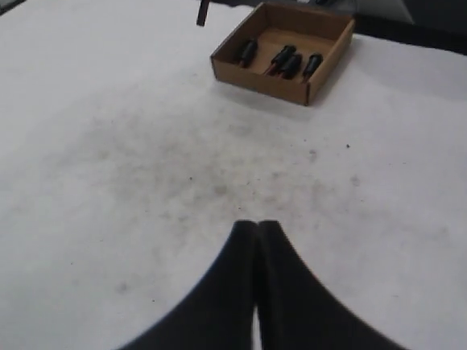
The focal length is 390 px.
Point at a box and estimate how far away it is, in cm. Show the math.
Location: (316, 30)
Opposite edges: (232, 33), (336, 63)
Size in pixels = sqrt((336 - 232)**2 + (63 - 33)**2) = 108 px
Actual size ~ 17.0 cm
Depth = focal length * actual size / size in pixels = 390 * 17.0 / 108 = 61.4 cm
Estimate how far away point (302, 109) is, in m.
0.55
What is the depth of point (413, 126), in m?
0.51
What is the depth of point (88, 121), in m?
0.58
